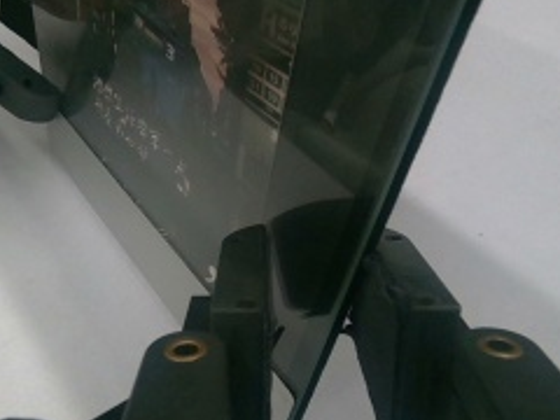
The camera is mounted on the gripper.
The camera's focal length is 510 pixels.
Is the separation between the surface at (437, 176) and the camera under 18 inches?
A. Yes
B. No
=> A
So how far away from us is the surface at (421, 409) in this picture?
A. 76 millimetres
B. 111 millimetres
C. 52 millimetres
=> A
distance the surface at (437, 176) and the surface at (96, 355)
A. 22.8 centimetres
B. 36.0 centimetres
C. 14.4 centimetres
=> C
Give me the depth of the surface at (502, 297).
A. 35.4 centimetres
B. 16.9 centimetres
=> B
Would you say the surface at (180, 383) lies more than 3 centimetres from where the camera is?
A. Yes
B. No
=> A
